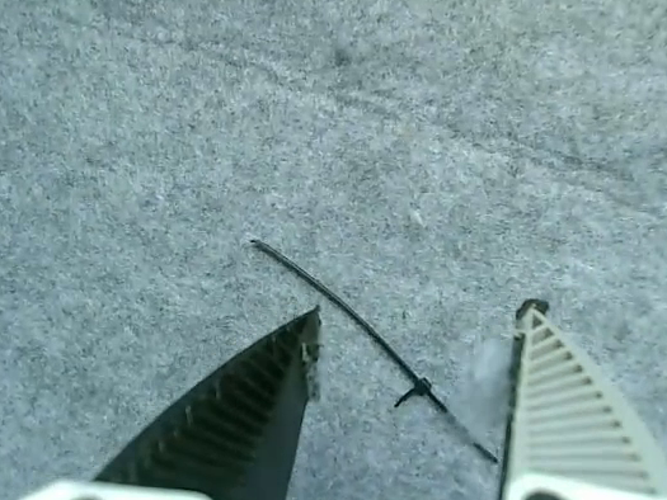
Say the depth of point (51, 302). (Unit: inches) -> Approximately 9 inches
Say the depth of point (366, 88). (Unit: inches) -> Approximately 7 inches
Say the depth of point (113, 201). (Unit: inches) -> Approximately 8 inches
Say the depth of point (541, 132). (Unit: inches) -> Approximately 7 inches
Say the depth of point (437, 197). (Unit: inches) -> Approximately 7 inches
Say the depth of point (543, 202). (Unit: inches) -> Approximately 7 inches
